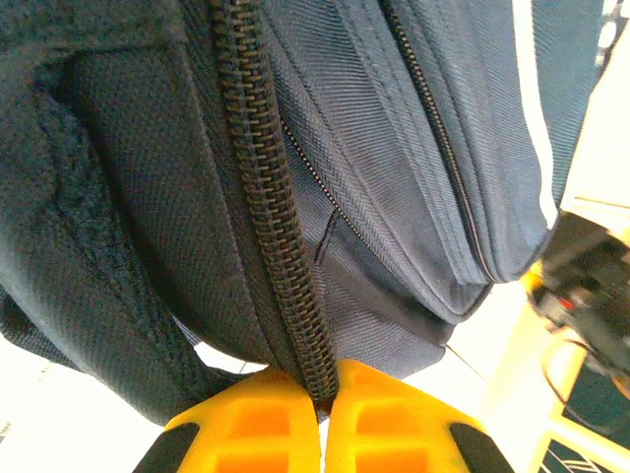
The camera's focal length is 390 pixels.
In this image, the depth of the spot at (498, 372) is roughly 71.9 cm.
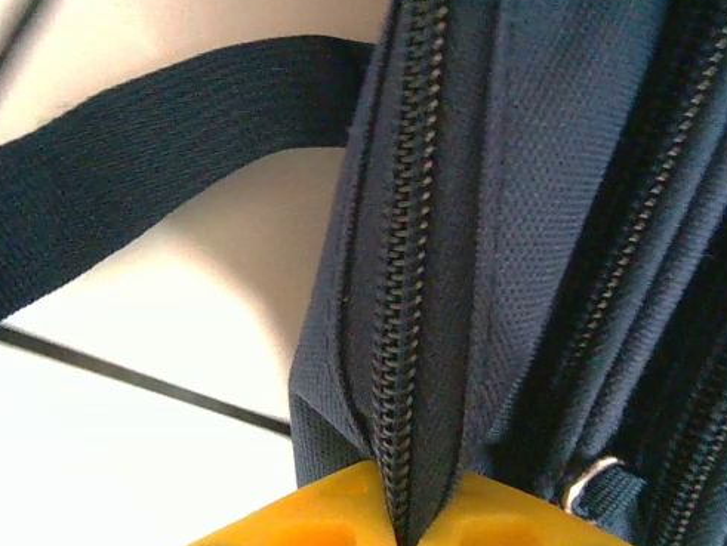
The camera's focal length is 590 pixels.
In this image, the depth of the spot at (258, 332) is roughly 13.0 cm.
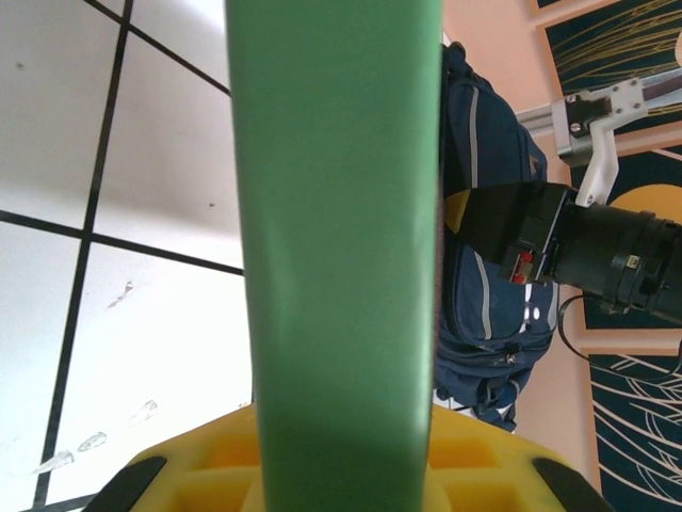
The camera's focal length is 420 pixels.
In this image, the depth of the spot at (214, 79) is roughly 23.0 cm.
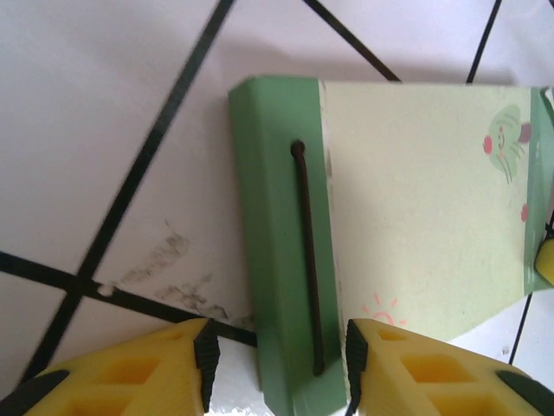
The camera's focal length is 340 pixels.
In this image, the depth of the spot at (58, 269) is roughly 7.6 cm.
